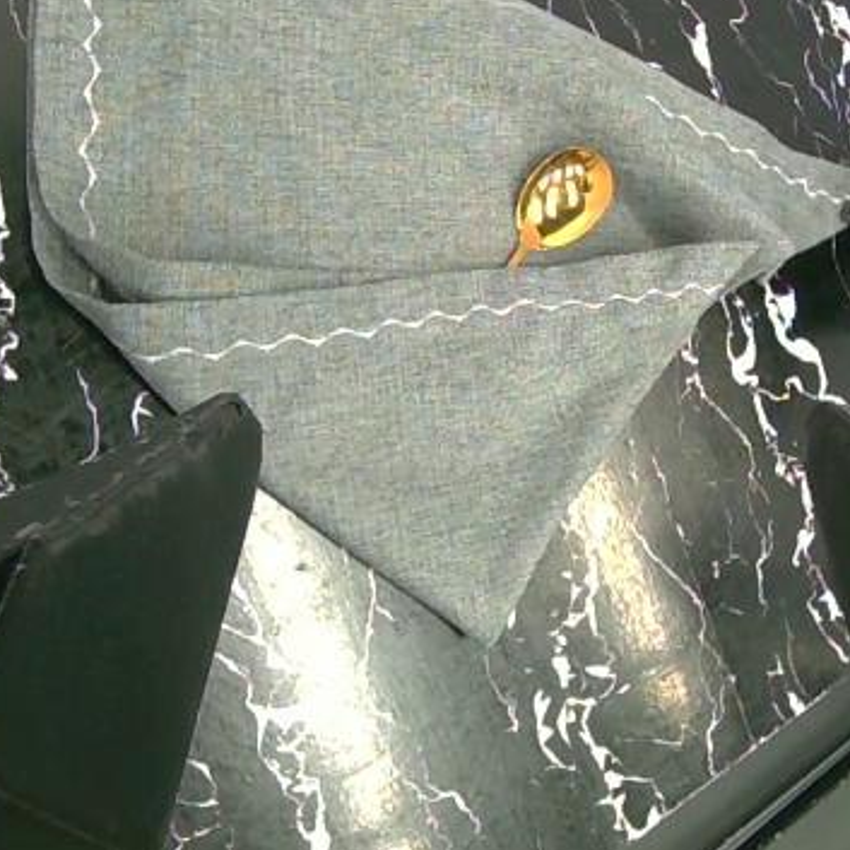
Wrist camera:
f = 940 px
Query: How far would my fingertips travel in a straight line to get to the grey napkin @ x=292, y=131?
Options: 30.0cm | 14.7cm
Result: 30.0cm
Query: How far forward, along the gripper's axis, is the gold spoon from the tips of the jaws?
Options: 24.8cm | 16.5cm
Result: 24.8cm
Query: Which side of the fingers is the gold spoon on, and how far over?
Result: 0.7cm right
